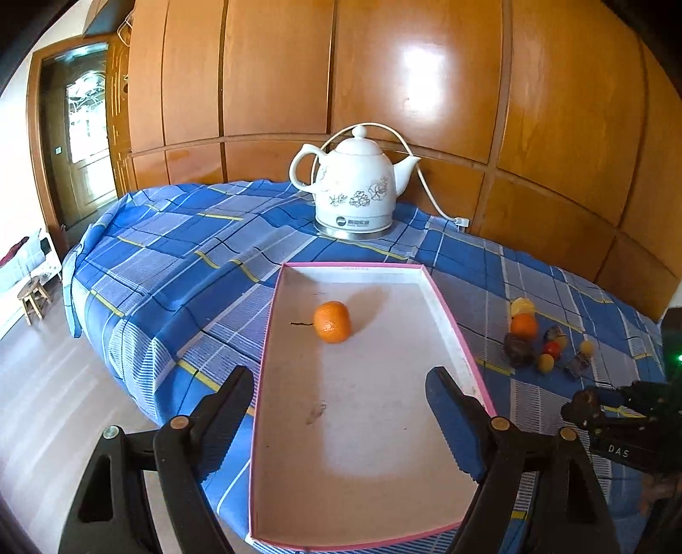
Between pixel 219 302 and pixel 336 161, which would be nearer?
pixel 219 302

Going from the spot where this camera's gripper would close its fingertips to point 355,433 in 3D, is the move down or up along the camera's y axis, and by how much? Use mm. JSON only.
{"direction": "down", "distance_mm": 76}

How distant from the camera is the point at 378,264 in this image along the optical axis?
0.339m

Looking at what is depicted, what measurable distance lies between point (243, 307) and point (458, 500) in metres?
0.304

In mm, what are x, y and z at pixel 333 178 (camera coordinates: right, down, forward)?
(-9, -199, 407)

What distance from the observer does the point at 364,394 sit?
222mm

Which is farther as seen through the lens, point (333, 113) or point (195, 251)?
point (333, 113)

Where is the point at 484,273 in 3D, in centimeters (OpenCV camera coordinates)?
(24.9, -4.0, 39.9)

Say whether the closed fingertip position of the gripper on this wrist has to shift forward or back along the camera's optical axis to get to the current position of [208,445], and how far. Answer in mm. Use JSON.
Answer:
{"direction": "back", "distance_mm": 65}

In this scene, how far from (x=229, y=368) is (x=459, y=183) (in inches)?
22.16

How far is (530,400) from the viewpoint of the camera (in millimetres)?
213

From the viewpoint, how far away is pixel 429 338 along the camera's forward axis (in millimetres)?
277

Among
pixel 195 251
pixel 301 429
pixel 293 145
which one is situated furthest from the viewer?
pixel 293 145

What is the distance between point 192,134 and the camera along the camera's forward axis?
69.3 centimetres

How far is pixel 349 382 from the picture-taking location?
9.10 inches

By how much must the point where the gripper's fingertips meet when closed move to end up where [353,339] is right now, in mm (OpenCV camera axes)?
(15, 9, 142)

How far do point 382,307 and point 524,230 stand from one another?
44.7 centimetres

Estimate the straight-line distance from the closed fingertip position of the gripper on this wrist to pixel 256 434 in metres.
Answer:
0.091

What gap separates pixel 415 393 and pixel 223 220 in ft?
1.628

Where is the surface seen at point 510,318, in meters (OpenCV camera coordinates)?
(0.248, 0.030, 0.319)

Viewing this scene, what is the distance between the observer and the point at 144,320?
10.31 inches

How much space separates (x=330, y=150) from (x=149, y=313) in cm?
53.8

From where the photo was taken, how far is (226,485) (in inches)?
6.21

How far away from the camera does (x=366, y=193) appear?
1.324 ft

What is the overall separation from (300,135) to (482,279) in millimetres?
553

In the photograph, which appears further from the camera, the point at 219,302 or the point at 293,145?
the point at 293,145

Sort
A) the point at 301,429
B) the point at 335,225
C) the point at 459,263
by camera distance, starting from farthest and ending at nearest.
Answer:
the point at 335,225
the point at 459,263
the point at 301,429
